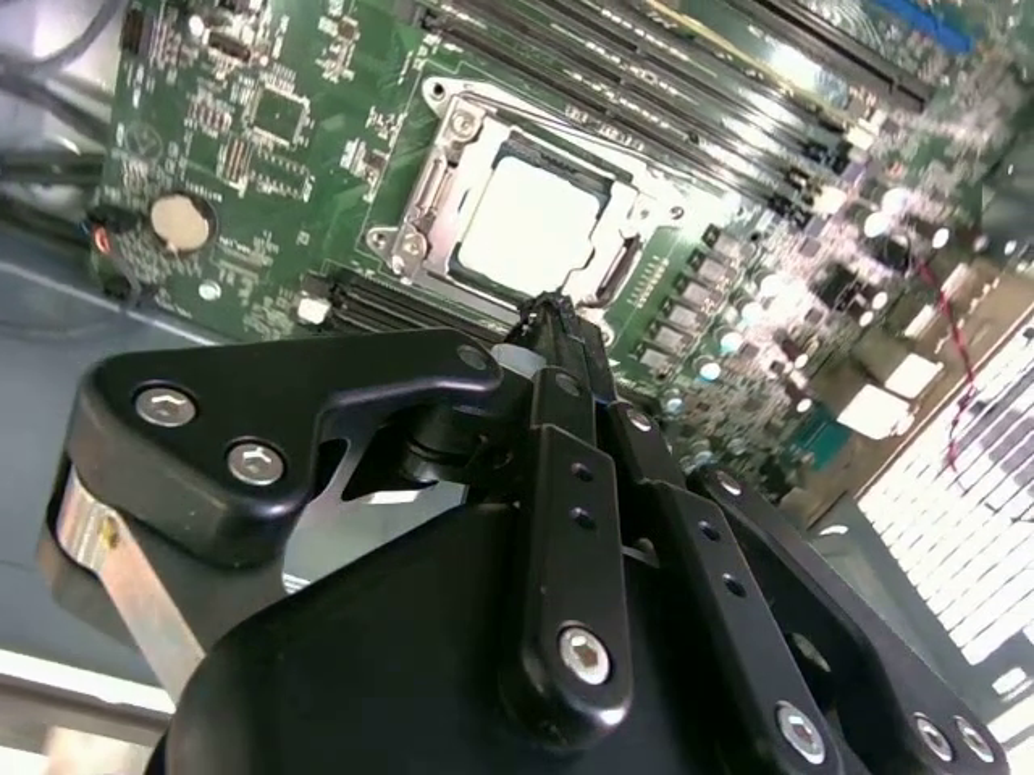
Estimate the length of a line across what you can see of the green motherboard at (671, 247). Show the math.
True size: about 31.5 cm
Edges: (100, 247), (987, 247)
Size in the image = 987 - 100 = 887 px
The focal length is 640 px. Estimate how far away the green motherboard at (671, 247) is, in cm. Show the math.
Depth = focal length * true size / size in the image = 640 * 31.5 / 887 = 22.7 cm
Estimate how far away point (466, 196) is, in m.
0.225
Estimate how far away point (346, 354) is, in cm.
9.7
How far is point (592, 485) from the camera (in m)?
0.091
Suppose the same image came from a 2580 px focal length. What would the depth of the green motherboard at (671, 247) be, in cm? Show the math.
Depth = focal length * true size / size in the image = 2580 * 31.5 / 887 = 91.6 cm
